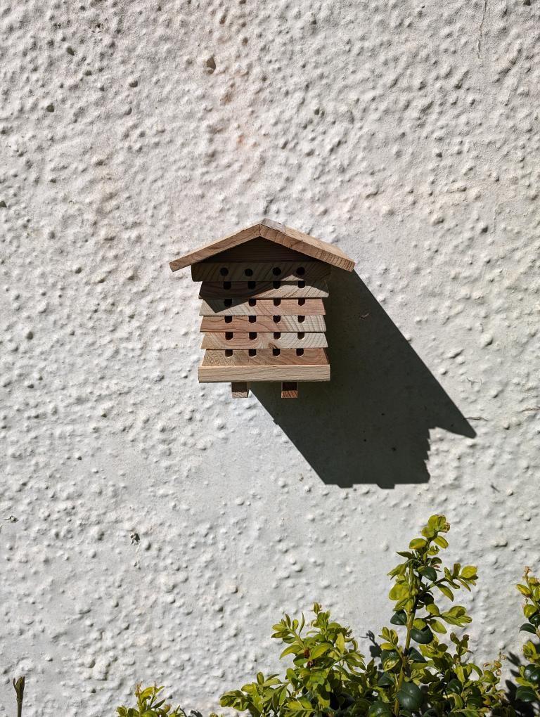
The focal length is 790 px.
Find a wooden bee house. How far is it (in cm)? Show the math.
Location: (264, 306)
Edge pixels: (246, 395), (267, 220)
Size in the image = √((267 - 246)² + (395 - 220)²) = 176 px
Real size ≈ 18.5 cm
Distance = focal length · real size / size in the image = 790 · 18.5 / 176 = 83.0 cm
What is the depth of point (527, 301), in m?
0.946
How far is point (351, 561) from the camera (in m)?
0.991
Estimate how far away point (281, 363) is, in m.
0.837
